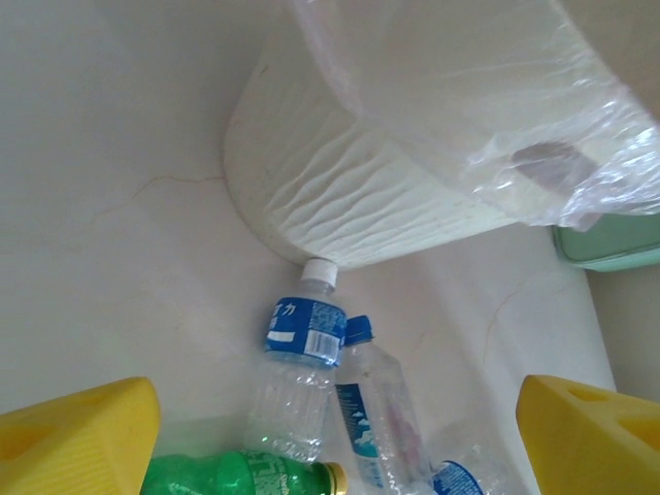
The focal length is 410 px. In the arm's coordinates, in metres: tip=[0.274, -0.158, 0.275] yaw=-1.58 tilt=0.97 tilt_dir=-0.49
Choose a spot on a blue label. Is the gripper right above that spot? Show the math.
Blue label: pixel (307, 327)
Spot straight below the gripper: (144, 404)
Gap right in the image ≈ 0.102 m
Gap up in the image ≈ 0.056 m
Image right, in the arm's axes = (cos(yaw), sin(yaw)) = (cos(-1.58), sin(-1.58)) = (-0.009, -1.000)
Image up, in the arm's axes = (-sin(yaw), cos(yaw)) = (1.000, -0.009)
Move = gap right × image right + gap up × image up = 0.102 × (-0.009, -1.000) + 0.056 × (1.000, -0.009) = (0.055, -0.103) m
Target = tip + move = (0.274, -0.158) + (0.055, -0.103) = (0.329, -0.261) m
Length of the move = √(0.055² + (-0.103)²) = 0.117 m
Lined up (within 0.02 m)? 0.117 ≥ 0.02, so no
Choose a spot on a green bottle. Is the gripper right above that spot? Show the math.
Green bottle: pixel (230, 473)
Spot straight below the gripper: (144, 404)
Gap right in the image ≈ 0.050 m
Gap up in the image ≈ -0.043 m
Image right, in the arm's axes = (cos(yaw), sin(yaw)) = (cos(-1.58), sin(-1.58)) = (-0.009, -1.000)
Image up, in the arm's axes = (-sin(yaw), cos(yaw)) = (1.000, -0.009)
Move = gap right × image right + gap up × image up = 0.050 × (-0.009, -1.000) + (-0.043) × (1.000, -0.009) = (-0.043, -0.050) m
Target = tip + move = (0.274, -0.158) + (-0.043, -0.050) = (0.231, -0.208) m
Length of the move = √((-0.043)² + (-0.050)²) = 0.066 m
Lined up (within 0.02 m)? 0.066 ≥ 0.02, so no
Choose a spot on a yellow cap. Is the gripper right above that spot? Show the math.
Yellow cap: pixel (337, 476)
Spot straight below the gripper: (144, 404)
Gap right in the image ≈ 0.148 m
Gap up in the image ≈ -0.056 m
Image right, in the arm's axes = (cos(yaw), sin(yaw)) = (cos(-1.58), sin(-1.58)) = (-0.009, -1.000)
Image up, in the arm's axes = (-sin(yaw), cos(yaw)) = (1.000, -0.009)
Move = gap right × image right + gap up × image up = 0.148 × (-0.009, -1.000) + (-0.056) × (1.000, -0.009) = (-0.057, -0.147) m
Target = tip + move = (0.274, -0.158) + (-0.057, -0.147) = (0.217, -0.305) m
Length of the move = √((-0.057)² + (-0.147)²) = 0.158 m
Lined up (within 0.02 m)? 0.158 ≥ 0.02, so no
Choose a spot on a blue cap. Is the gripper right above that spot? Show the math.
Blue cap: pixel (358, 327)
Spot straight below the gripper: (144, 404)
Gap right in the image ≈ 0.166 m
Gap up in the image ≈ 0.065 m
Image right, in the arm's axes = (cos(yaw), sin(yaw)) = (cos(-1.58), sin(-1.58)) = (-0.009, -1.000)
Image up, in the arm's axes = (-sin(yaw), cos(yaw)) = (1.000, -0.009)
Move = gap right × image right + gap up × image up = 0.166 × (-0.009, -1.000) + 0.065 × (1.000, -0.009) = (0.064, -0.167) m
Target = tip + move = (0.274, -0.158) + (0.064, -0.167) = (0.338, -0.325) m
Length of the move = √(0.064² + (-0.167)²) = 0.179 m
Lined up (within 0.02 m)? 0.179 ≥ 0.02, so no
